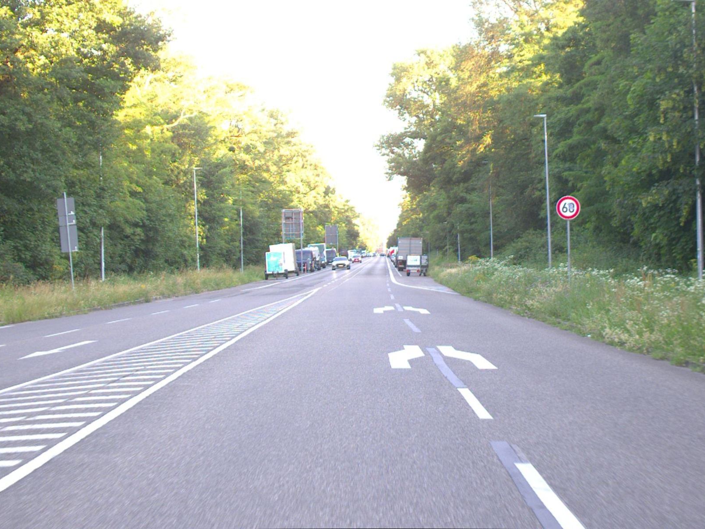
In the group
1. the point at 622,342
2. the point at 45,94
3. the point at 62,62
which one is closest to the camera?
the point at 622,342

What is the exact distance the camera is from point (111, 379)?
19.8 m

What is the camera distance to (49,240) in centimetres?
6473

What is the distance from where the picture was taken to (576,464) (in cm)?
1153

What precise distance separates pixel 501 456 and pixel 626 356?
490 inches

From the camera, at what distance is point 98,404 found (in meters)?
16.1

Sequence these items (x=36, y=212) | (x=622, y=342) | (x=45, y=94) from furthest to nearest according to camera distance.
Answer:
(x=36, y=212), (x=45, y=94), (x=622, y=342)

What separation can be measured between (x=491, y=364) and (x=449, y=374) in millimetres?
2115

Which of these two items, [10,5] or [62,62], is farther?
[62,62]

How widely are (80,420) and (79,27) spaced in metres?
46.8

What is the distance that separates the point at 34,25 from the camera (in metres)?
61.1

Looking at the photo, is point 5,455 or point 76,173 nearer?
point 5,455

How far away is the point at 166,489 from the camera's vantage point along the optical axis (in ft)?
33.3

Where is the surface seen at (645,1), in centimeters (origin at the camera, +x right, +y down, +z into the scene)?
(938, -836, 4812)

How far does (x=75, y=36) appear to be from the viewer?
5873 cm

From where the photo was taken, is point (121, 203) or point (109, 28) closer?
point (109, 28)

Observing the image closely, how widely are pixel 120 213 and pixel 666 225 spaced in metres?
32.6

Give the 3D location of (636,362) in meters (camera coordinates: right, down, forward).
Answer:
(4.29, 1.46, 22.70)

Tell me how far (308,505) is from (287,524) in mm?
642

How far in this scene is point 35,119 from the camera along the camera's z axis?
2282 inches

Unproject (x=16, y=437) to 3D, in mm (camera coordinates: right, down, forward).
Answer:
(-2900, 1488, 13092)

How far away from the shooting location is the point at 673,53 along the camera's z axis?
44.6 metres

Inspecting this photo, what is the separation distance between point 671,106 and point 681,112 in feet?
1.88
